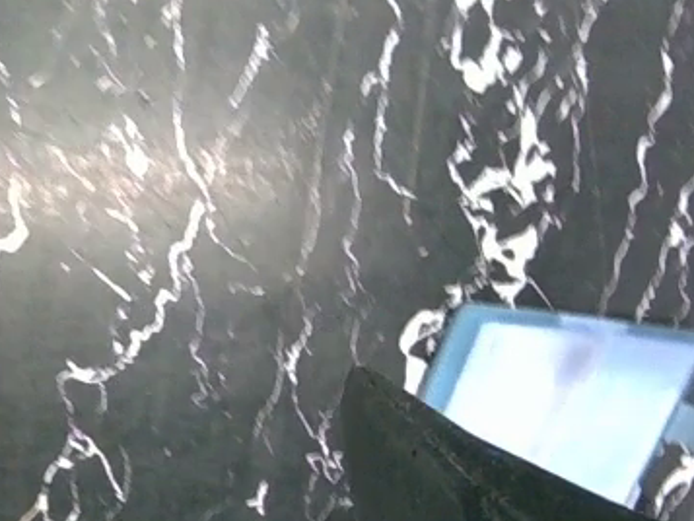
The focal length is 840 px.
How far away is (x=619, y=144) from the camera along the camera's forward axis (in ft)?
1.238

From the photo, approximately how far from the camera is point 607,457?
1.460ft

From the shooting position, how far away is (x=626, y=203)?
0.394 meters

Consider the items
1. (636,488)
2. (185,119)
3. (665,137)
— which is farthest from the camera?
(636,488)

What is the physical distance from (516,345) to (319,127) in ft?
0.463

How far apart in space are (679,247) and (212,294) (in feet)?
0.755

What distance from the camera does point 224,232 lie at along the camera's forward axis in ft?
0.982

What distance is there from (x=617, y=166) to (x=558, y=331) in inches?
2.93

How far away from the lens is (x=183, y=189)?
0.285m

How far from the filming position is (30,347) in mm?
278

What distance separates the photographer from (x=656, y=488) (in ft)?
1.634

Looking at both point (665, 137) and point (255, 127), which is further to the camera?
point (665, 137)

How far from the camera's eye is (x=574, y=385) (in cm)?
40.9

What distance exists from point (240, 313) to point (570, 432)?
7.42 inches

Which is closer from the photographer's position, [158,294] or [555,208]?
[158,294]

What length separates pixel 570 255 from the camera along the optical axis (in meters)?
0.390

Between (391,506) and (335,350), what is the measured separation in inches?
9.03

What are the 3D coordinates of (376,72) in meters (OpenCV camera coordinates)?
(0.009, -0.066, 0.306)

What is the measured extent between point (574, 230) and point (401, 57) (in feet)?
0.406

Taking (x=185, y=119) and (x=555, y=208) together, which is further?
(x=555, y=208)

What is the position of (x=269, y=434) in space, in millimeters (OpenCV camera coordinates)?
(-33, 72, 347)

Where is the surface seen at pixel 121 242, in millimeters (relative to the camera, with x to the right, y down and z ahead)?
(-77, -6, 281)

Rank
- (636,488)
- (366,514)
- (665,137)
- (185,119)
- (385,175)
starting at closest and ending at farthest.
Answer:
(366,514) < (185,119) < (385,175) < (665,137) < (636,488)
